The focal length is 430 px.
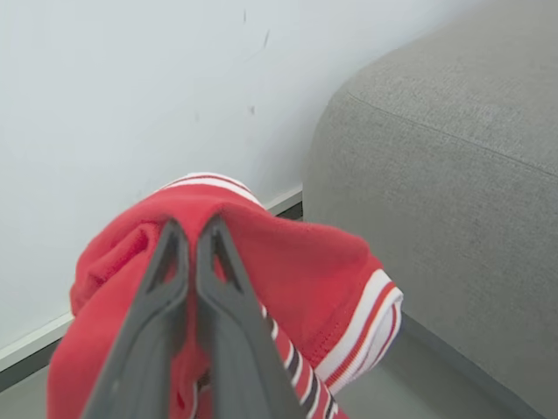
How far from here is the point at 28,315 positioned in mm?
490

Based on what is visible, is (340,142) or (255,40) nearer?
(340,142)

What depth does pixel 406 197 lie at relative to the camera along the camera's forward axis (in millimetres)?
440

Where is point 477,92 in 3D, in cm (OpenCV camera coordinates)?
(17.9, -10.8, 43.0)

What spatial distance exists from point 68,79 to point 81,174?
0.371 feet

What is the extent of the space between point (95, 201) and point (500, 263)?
42.6cm

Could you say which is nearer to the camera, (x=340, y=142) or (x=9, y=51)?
(x=9, y=51)

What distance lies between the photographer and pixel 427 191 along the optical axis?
0.424m

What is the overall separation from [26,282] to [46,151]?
17.6 centimetres

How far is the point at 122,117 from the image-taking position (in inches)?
18.46

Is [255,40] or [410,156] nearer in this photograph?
[410,156]

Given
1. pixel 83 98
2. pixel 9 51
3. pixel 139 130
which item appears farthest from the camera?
pixel 139 130

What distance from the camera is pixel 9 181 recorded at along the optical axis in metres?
0.402

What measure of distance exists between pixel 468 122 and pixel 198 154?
32.4cm

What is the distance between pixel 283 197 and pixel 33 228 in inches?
16.85

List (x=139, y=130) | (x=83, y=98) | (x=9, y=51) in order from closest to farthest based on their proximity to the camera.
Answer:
(x=9, y=51) < (x=83, y=98) < (x=139, y=130)

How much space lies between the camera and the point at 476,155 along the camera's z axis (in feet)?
1.308

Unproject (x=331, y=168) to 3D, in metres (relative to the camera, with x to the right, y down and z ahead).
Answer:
(0.056, -0.046, 0.497)

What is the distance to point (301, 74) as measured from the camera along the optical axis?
656 mm

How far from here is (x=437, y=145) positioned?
1.368 ft

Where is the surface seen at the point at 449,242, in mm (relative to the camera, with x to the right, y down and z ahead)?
(152, 30, 421)

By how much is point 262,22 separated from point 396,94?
21.5 cm

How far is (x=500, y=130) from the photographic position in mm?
398
